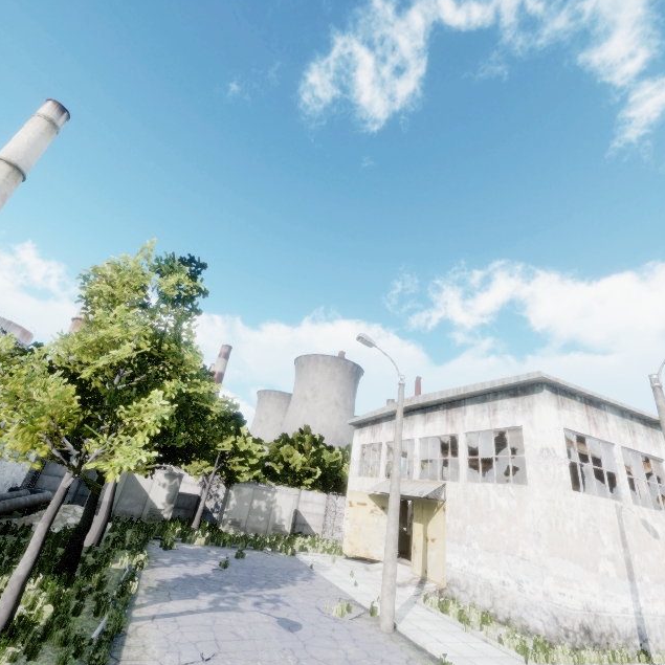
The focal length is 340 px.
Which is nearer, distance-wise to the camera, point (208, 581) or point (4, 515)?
point (208, 581)

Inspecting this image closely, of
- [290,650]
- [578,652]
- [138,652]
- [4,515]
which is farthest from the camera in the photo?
[4,515]

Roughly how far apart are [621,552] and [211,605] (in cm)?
1624

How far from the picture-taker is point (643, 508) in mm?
15502

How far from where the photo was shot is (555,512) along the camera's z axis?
13.4 meters

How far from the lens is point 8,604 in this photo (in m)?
6.91

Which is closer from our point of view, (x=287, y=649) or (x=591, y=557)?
(x=287, y=649)

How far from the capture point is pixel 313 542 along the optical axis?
85.1ft

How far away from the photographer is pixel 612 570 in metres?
13.4

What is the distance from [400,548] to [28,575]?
28.2 meters

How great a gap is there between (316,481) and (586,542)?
23.7 m

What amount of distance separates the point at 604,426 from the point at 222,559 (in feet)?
66.0

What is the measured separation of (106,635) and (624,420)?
22380 mm

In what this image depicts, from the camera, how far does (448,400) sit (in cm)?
2084

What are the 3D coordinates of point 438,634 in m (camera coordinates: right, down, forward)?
(3.67, 10.51, 11.64)

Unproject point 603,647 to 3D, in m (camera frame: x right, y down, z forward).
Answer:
(9.66, 11.27, 11.95)

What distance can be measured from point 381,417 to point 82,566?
20.3 m

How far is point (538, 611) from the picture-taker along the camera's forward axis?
12.9 metres

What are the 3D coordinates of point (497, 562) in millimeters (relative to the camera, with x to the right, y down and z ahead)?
(7348, 10277, 14893)

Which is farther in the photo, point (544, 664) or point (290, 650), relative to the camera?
point (544, 664)

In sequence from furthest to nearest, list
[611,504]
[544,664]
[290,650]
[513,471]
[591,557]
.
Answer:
[513,471] > [611,504] > [591,557] > [544,664] > [290,650]

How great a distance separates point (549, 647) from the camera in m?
11.1

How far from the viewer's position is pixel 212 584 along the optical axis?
12.8 m
